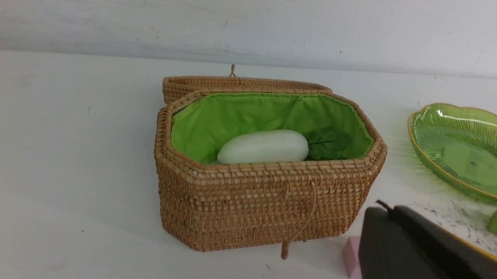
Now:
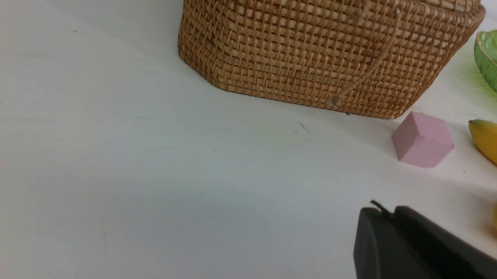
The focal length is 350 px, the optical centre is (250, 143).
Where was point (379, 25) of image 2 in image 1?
[303, 192]
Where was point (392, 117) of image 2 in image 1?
[340, 234]
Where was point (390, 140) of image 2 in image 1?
[340, 257]
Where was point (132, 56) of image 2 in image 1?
[128, 241]
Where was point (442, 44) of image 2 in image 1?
[356, 190]
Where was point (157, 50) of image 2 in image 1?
[146, 227]
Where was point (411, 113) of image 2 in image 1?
[349, 238]
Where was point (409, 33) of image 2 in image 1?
[327, 190]
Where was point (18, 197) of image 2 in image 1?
out of view
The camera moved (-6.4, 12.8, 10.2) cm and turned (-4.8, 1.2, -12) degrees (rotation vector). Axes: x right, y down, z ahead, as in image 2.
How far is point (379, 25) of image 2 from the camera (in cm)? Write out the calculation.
Same point in image 1: (303, 192)
Lens distortion: small
Without the rotation = (303, 192) rotated by (4.8, -1.2, 12) degrees = (287, 172)
Parallax in y = 172 − 25 = 147 px
Pixels from centre = 172 − 143 = 29 px
Depth = (focal length × move down − pixels from centre × move ahead) / parallax = (350 × 12.8 − 29 × 10.2) / 147 = (4480 − 295.8) / 147 = 4184.2 / 147 = 28.5 cm
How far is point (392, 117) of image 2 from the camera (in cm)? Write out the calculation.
Same point in image 1: (340, 234)
Lens distortion: small
Without the rotation = (340, 234) rotated by (4.8, -1.2, 12) degrees = (313, 219)
Parallax in y = 219 − 117 = 102 px
Pixels from centre = 219 − 143 = 76 px
Depth = (focal length × move down − pixels from centre × move ahead) / parallax = (350 × 12.8 − 76 × 10.2) / 102 = (4480 − 775.2) / 102 = 3704.8 / 102 = 36.3 cm
